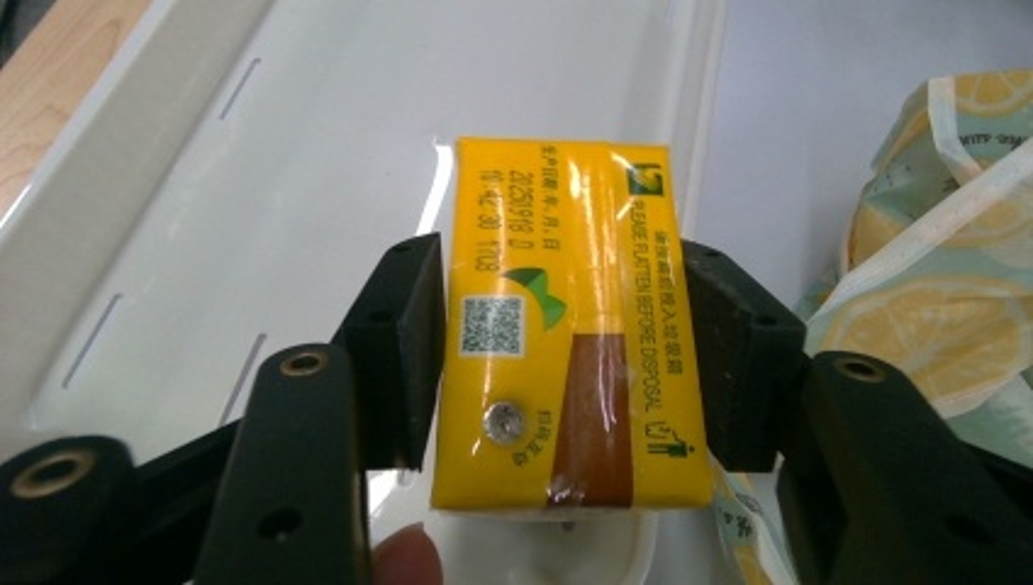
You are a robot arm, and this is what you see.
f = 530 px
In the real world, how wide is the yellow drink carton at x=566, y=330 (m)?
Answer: About 0.042 m
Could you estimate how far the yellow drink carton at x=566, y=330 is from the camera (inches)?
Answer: About 3.5 in
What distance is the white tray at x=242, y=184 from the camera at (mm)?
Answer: About 211 mm
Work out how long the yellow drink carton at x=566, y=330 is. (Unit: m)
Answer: About 0.067 m
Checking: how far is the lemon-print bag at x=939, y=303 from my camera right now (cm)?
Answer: About 13.2 cm
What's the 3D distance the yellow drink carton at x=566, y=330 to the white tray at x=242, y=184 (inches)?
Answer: About 7.0 in
